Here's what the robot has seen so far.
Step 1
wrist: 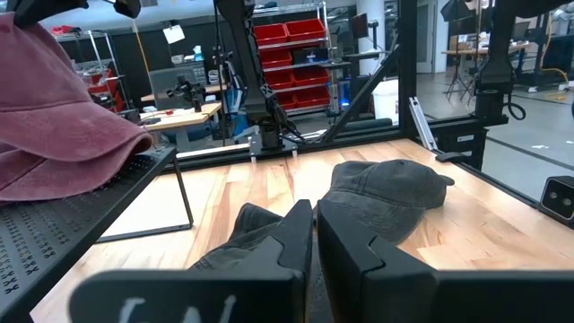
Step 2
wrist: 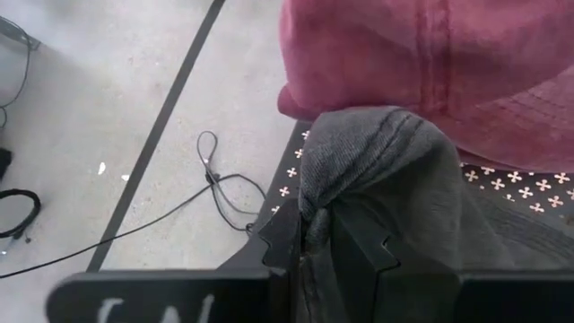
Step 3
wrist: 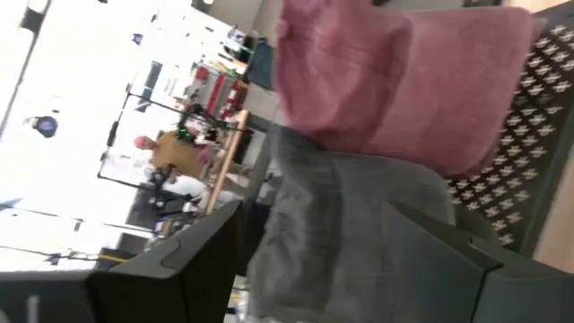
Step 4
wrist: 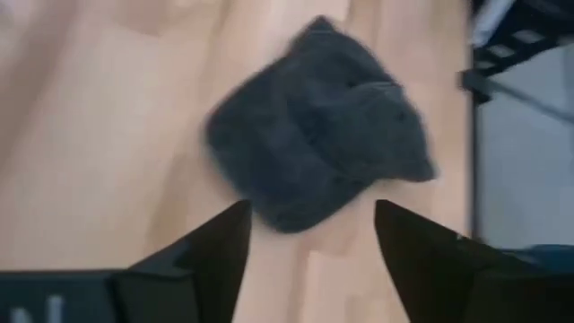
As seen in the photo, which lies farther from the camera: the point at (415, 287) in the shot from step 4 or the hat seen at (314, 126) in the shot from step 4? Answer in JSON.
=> {"estimate": "hat seen at (314, 126) in the shot from step 4"}
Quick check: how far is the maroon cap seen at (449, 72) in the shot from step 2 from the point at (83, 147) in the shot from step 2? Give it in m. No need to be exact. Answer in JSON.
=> {"estimate_m": 1.9}
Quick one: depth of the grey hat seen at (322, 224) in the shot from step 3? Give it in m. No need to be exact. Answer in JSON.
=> {"estimate_m": 0.2}
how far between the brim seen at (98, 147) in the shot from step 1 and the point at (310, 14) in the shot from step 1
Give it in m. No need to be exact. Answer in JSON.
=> {"estimate_m": 4.1}
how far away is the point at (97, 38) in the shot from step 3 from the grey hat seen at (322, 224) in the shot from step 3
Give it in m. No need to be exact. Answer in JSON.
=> {"estimate_m": 4.2}
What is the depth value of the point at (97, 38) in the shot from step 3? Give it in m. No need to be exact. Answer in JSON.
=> {"estimate_m": 3.4}
